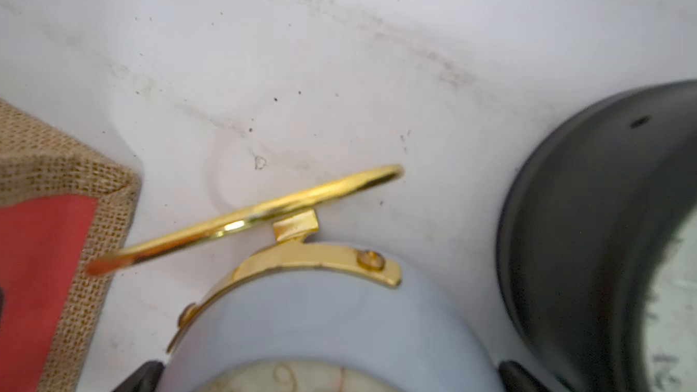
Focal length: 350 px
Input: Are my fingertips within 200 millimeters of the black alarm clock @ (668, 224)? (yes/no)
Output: Yes
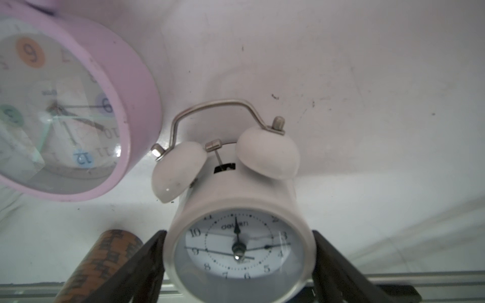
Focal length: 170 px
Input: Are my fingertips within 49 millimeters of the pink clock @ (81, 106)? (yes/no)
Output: No
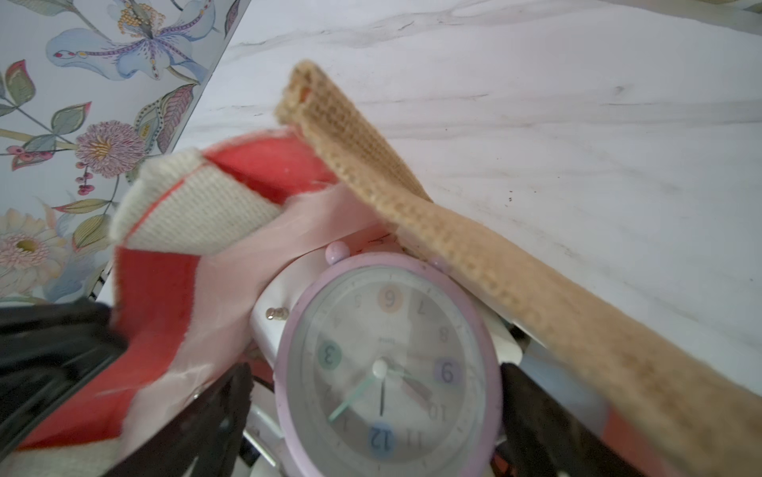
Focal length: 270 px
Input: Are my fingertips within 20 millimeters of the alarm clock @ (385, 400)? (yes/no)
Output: Yes
